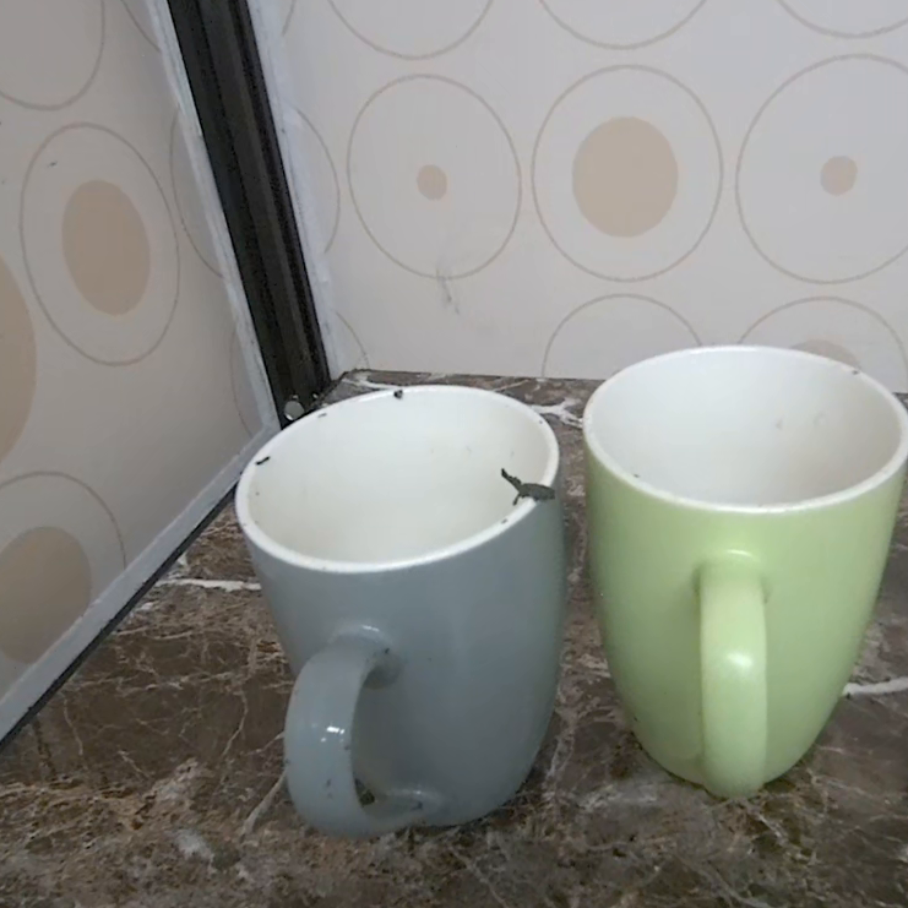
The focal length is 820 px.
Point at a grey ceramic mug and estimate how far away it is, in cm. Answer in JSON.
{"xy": [408, 609], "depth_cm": 18.0}
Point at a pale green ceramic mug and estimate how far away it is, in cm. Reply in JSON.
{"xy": [745, 569], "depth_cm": 18.0}
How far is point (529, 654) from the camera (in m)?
0.21
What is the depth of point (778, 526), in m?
0.18
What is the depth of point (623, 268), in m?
0.47
